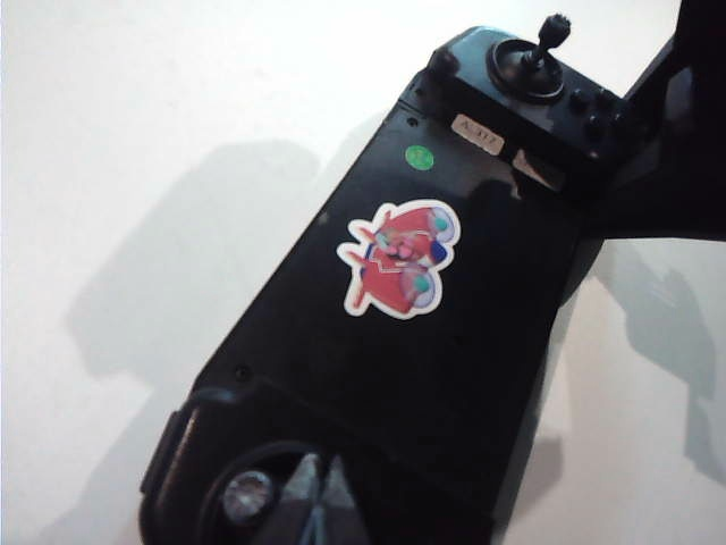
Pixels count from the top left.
(1) Guess how far the surface at 532,173 is from the lens. (Unit: cm) Round it. Reply in plain English.
Solution: From the look of it, the surface at 532,173 is 18 cm from the camera.
(2) Compute the depth of the surface at 686,286 in camera coordinates. (Unit: cm) Round it. Reply in plain English.
Solution: From the look of it, the surface at 686,286 is 24 cm from the camera.
(3) Where along the depth axis is the surface at 621,362, counting from the camera (cm)? Round it. Reply in plain English.
Solution: The scene depth at the surface at 621,362 is 21 cm.
(4) How far is the surface at 621,362 to the surface at 532,173 (cm)? Round it. Reply in plain English.
Solution: The surface at 532,173 lies at a distance from the surface at 621,362 of about 9 cm.
(5) Next: the surface at 123,467 or the surface at 151,137, which is closer to the camera? Reply in plain English.
Solution: Comparing how far the surface at 123,467 and the surface at 151,137 are from the camera, the nearer is the surface at 123,467.
(6) How far from the camera would you say the surface at 431,521 is (cm)? Round it. Reply in plain English.
Solution: In this image, the depth of the surface at 431,521 is roughly 12 cm.
